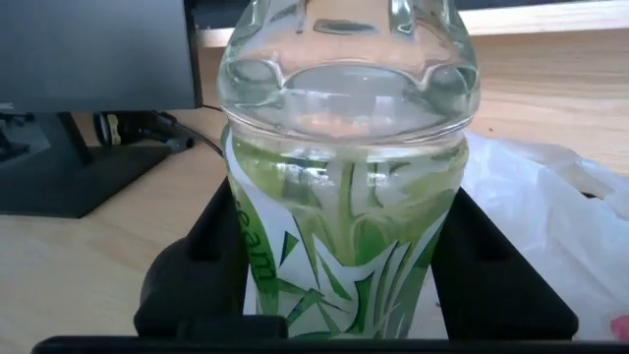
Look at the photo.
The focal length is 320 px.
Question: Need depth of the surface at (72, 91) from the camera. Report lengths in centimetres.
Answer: 36.9 centimetres

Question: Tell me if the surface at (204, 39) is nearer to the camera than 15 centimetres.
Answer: no

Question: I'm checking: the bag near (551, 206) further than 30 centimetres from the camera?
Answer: no

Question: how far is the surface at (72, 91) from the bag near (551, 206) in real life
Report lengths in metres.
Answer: 0.483 metres

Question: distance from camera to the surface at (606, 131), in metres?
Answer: 0.347 metres

